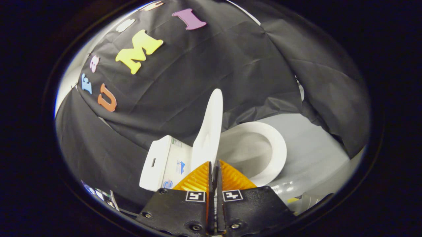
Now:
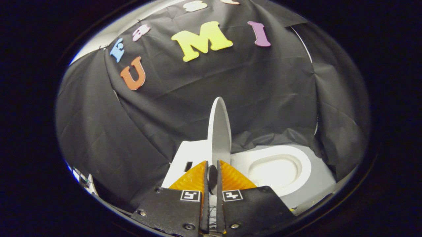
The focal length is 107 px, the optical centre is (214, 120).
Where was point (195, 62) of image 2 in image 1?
[142, 71]
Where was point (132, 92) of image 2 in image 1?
[113, 113]
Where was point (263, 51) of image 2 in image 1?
[200, 32]
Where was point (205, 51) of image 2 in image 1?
[144, 58]
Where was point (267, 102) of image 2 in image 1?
[229, 78]
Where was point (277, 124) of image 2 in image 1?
[253, 96]
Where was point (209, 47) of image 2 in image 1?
[145, 54]
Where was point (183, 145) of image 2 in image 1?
[153, 145]
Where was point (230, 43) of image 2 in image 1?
[161, 41]
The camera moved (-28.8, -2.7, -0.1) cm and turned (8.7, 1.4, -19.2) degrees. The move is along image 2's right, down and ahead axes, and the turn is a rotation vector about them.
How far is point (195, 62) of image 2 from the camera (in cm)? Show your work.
Same point in image 1: (142, 71)
Lens distortion: too large to triangulate
Depth ≈ 68.7 cm
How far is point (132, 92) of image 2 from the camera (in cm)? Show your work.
Same point in image 1: (113, 113)
Lens distortion: too large to triangulate
Depth ≈ 79.2 cm
